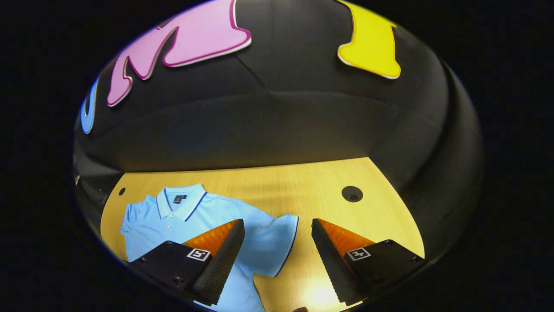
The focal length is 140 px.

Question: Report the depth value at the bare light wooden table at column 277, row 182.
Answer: 14.4 inches.

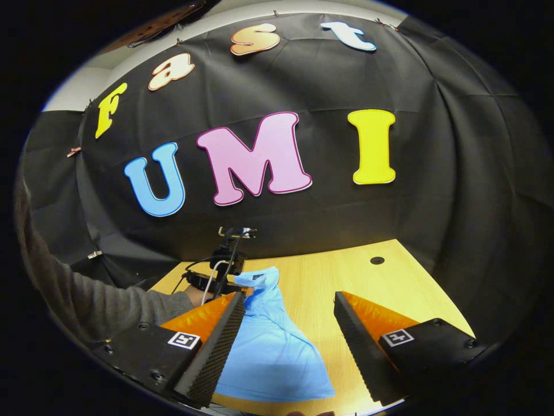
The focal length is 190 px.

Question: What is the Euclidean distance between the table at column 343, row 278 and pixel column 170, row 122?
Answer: 36.6 inches.

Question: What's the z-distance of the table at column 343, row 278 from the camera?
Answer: 23.2 inches.

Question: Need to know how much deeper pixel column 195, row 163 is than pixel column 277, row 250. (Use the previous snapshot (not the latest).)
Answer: 6.5 inches.

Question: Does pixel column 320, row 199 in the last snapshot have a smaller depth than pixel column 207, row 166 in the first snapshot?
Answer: No.

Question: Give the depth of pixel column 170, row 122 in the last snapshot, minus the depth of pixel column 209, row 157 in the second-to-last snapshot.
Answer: 8.1 inches.

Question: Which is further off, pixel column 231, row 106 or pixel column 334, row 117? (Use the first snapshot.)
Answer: Pixel column 334, row 117.

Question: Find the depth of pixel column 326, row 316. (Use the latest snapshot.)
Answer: 16.8 inches.

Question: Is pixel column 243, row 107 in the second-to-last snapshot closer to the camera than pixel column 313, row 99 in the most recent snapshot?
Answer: Yes.

